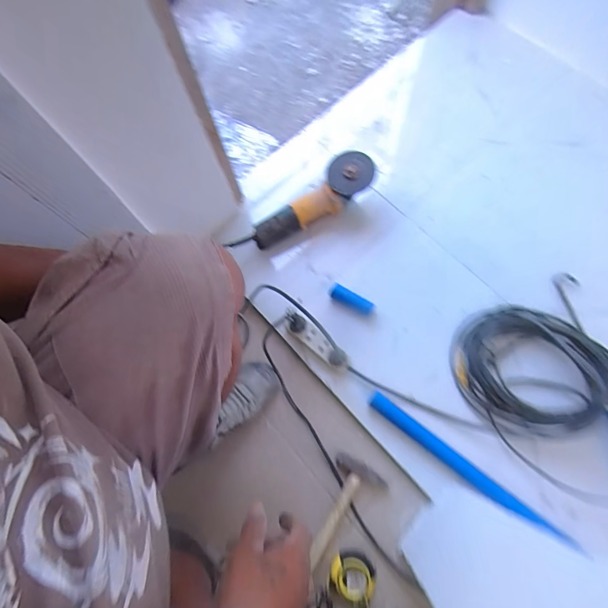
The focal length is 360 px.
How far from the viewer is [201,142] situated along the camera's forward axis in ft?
2.040

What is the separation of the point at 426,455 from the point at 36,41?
2.872ft

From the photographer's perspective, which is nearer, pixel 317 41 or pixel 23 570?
pixel 23 570

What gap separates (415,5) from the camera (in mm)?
1305

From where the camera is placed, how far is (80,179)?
480 mm

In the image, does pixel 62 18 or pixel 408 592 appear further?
pixel 408 592

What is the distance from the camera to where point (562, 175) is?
0.817 meters

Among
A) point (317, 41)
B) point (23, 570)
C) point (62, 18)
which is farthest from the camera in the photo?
point (317, 41)

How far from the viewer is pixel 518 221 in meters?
0.786

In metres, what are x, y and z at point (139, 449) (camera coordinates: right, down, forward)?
(-0.149, 0.132, 0.324)

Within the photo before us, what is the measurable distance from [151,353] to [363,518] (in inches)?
21.55

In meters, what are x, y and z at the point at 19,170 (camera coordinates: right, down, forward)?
(-0.338, -0.159, 0.426)

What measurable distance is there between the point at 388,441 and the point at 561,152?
0.775m

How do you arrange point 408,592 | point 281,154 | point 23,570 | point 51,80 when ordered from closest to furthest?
point 23,570 → point 51,80 → point 408,592 → point 281,154

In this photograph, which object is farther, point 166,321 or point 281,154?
point 281,154

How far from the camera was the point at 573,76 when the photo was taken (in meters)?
0.858

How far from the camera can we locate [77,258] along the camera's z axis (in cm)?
31.6

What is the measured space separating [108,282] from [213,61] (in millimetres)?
1159

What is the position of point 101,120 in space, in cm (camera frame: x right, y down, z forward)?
(-32.3, -29.3, 57.3)

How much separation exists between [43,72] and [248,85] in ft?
2.357

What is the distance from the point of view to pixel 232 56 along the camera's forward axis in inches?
44.92

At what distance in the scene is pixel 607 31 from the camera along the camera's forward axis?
0.813 m

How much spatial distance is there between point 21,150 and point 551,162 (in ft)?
3.297
